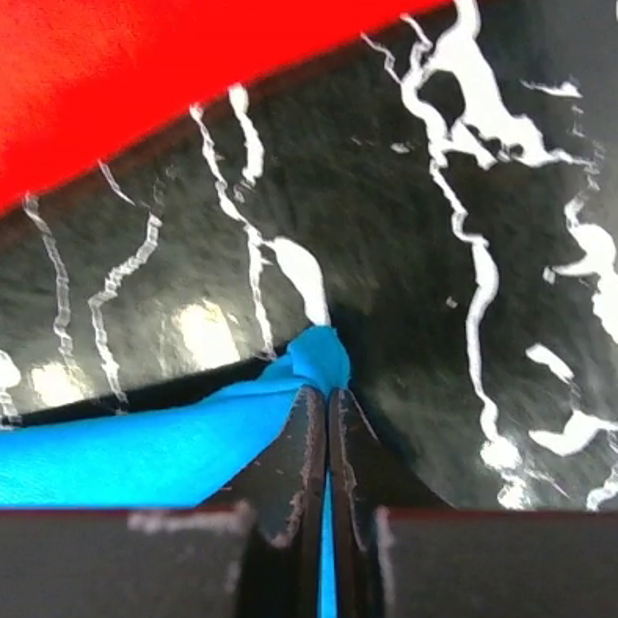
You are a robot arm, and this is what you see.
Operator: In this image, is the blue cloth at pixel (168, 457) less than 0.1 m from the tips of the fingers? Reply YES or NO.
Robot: YES
